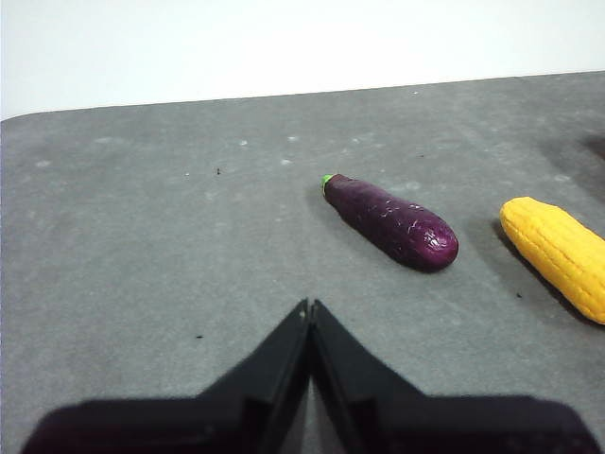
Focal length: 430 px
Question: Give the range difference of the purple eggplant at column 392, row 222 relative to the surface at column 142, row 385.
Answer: 80 millimeters

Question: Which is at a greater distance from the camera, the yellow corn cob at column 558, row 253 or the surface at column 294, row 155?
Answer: the surface at column 294, row 155

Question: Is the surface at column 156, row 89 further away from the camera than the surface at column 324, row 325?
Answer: yes

